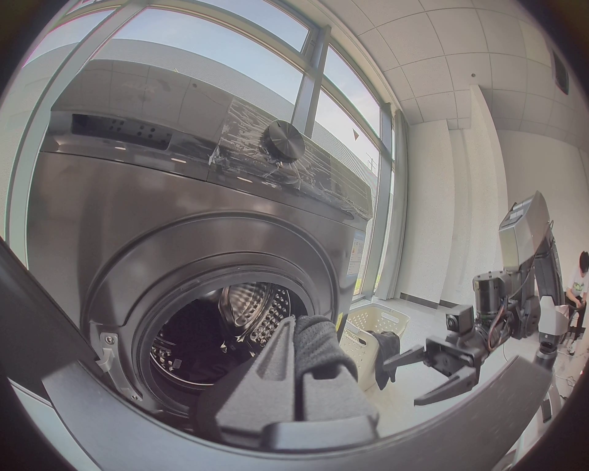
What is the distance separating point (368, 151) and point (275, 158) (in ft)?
6.48

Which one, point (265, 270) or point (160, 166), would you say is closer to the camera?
point (160, 166)

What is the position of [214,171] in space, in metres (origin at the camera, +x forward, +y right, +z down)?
(0.151, -0.084, -0.067)

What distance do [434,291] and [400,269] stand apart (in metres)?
0.59

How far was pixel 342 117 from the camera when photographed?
1.31 meters

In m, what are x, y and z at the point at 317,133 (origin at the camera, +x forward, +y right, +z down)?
(1.089, 0.175, -0.778)

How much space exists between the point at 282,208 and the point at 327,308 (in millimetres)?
247

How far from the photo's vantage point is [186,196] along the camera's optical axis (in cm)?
13.9

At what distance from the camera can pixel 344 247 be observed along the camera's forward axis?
0.33 m

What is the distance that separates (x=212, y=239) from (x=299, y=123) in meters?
1.06

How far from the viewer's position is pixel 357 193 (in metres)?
0.33

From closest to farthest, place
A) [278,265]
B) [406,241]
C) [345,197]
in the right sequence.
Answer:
[278,265] → [345,197] → [406,241]

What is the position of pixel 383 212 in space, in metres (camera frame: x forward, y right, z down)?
(1.897, 1.148, -0.295)

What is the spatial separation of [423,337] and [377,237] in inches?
49.35

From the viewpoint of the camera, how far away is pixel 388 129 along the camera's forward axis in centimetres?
187.6

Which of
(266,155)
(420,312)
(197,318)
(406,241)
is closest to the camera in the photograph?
(266,155)

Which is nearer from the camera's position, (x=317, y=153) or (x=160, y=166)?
(x=160, y=166)

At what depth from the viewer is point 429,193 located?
1.80 metres

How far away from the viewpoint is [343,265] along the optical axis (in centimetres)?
33.4

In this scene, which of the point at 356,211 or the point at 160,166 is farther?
the point at 356,211

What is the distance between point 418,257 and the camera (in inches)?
72.88

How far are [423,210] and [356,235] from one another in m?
2.26

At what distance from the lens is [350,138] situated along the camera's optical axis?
4.619 feet
